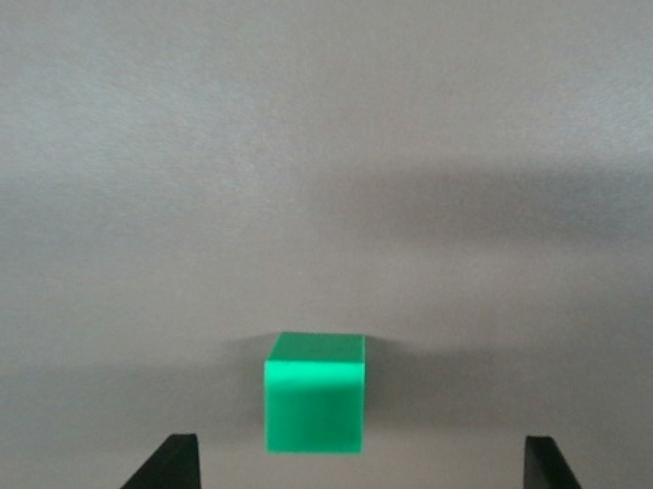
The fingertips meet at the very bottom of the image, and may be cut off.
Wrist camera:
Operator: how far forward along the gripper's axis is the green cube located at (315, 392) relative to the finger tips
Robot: Approx. 24 mm.
